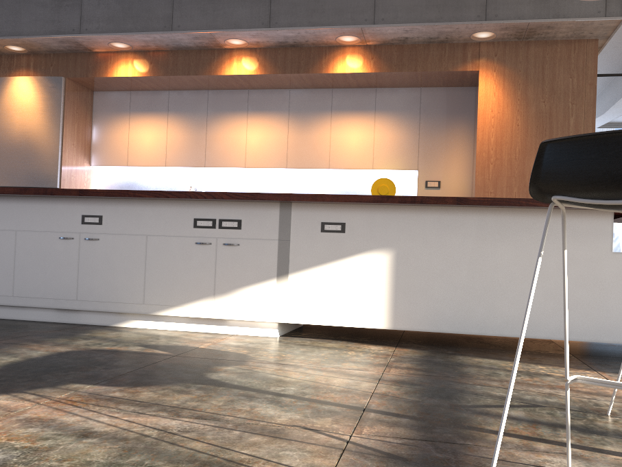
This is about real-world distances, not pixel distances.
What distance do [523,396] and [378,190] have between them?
4.00m

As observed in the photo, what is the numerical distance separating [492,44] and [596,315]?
3243mm

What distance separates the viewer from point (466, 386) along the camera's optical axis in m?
2.70

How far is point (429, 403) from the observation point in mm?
2344

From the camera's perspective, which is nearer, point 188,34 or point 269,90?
point 188,34

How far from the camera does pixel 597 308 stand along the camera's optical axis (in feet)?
12.0

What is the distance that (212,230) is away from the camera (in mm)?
4176

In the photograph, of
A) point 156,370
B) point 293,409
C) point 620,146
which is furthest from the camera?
point 156,370

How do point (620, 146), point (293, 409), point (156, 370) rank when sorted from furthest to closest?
point (156, 370) → point (293, 409) → point (620, 146)

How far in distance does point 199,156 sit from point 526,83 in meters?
3.61

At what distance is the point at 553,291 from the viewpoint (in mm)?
3700

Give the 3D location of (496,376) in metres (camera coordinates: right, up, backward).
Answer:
(0.92, -0.71, -2.98)

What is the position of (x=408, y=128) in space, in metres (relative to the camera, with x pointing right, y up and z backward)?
(1.05, 1.14, -6.59)

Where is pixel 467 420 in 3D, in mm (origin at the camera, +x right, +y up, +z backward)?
(550, -657, -2107)

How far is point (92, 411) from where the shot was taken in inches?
81.0

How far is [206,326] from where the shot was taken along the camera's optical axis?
4214 mm

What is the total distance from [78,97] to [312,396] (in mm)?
5837

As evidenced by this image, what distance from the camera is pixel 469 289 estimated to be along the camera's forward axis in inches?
150

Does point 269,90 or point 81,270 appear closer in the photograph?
point 81,270

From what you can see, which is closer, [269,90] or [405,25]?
[405,25]

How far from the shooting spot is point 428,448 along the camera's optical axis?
5.84 ft

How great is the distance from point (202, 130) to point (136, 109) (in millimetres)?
883

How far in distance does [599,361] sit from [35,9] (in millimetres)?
6199
